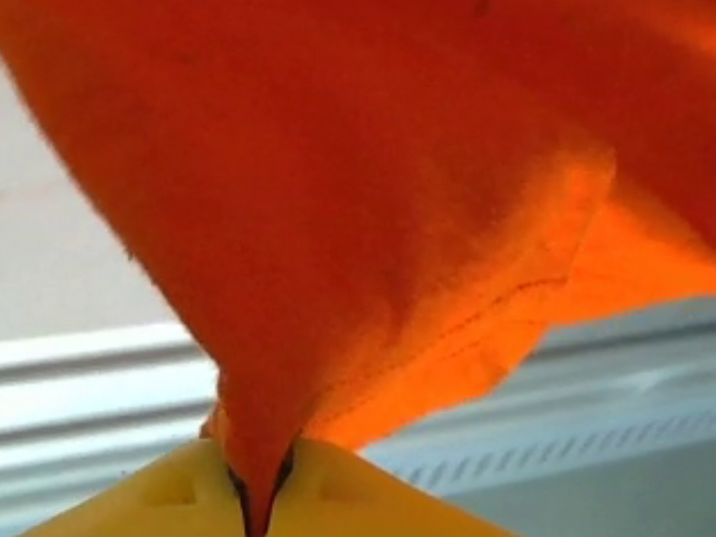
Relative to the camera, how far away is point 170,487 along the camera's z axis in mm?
82

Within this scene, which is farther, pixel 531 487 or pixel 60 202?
pixel 531 487

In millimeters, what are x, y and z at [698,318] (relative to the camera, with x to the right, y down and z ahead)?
(136, 19, 386)

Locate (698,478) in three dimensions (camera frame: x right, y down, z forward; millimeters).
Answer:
(176, 108, 510)

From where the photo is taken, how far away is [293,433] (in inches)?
3.74

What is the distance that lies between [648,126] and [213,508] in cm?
18.8

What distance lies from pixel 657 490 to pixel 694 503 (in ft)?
0.156

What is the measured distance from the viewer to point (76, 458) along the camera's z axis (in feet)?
0.954

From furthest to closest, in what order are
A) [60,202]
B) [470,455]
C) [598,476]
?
[598,476], [470,455], [60,202]

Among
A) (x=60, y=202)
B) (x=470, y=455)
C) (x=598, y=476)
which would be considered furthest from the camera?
(x=598, y=476)

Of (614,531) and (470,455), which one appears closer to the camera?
(470,455)

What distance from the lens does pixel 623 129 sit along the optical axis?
0.232 metres

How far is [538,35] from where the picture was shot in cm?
21.6

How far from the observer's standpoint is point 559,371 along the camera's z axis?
37.0 centimetres

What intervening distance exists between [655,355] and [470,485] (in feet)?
0.315

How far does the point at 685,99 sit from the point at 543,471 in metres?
0.235

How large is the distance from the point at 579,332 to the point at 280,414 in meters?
0.276

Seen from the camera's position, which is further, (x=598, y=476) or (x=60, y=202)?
(x=598, y=476)

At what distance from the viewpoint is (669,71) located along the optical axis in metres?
0.236

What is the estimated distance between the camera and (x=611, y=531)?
51.8 cm

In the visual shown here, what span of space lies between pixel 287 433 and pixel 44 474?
0.728 feet

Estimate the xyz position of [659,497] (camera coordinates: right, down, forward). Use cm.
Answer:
(15.5, 11.7, 50.8)

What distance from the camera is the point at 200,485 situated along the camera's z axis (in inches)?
3.25
